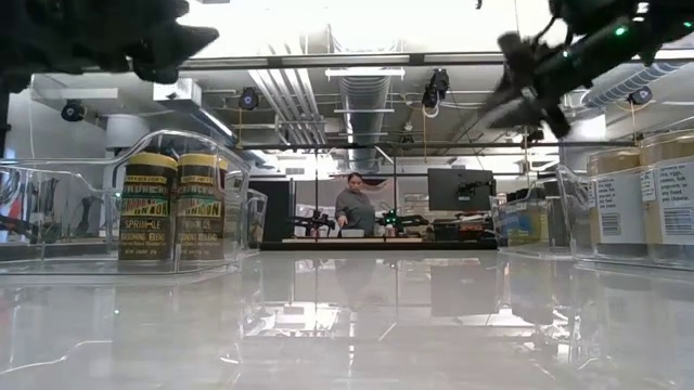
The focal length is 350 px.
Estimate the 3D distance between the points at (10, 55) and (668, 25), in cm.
68.7
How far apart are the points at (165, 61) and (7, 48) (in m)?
0.12
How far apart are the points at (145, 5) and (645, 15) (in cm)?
55.8
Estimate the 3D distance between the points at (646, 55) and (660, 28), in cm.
4.3
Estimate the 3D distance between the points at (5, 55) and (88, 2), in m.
0.10
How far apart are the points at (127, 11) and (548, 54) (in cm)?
51.0
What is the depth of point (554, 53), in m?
0.50
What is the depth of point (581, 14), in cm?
46.6
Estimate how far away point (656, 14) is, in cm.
42.3
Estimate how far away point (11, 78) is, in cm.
35.1
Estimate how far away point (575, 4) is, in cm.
47.1
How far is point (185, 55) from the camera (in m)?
0.34
